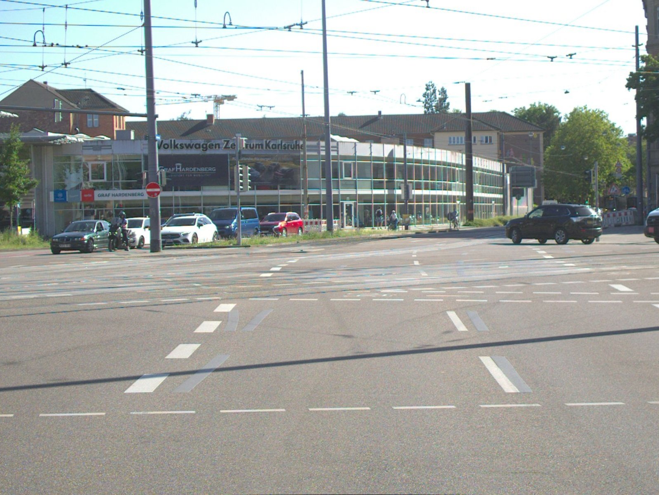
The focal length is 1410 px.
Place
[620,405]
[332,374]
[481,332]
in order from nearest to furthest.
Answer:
[620,405]
[332,374]
[481,332]

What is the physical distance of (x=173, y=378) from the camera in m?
13.6

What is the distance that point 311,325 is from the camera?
62.8ft

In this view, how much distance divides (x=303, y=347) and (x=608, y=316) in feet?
19.5

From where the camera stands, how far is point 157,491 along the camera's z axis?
7.91 metres

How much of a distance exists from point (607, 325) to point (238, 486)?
11.9 meters

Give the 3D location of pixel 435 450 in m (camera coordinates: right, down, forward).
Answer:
(0.71, 1.35, 9.45)

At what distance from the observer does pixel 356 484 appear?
8.12 m

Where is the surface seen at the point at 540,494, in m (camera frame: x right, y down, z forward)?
(1.18, 1.36, 7.85)

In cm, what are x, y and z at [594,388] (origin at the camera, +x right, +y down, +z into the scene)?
(241, 127, 1282)

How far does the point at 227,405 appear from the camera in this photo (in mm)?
11715

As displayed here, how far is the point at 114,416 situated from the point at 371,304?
37.6 ft

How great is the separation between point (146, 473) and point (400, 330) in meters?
10.3

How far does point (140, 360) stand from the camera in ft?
49.8

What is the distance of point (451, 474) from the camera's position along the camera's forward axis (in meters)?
8.44

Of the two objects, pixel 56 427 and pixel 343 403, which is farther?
pixel 343 403

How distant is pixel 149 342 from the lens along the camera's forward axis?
56.3ft

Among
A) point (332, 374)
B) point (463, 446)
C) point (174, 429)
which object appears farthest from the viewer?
point (332, 374)

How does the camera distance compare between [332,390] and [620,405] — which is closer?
[620,405]

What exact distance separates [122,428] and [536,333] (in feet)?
28.7

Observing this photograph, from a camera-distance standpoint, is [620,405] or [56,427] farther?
[620,405]

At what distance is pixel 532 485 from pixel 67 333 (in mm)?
10984

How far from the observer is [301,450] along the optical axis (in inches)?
368
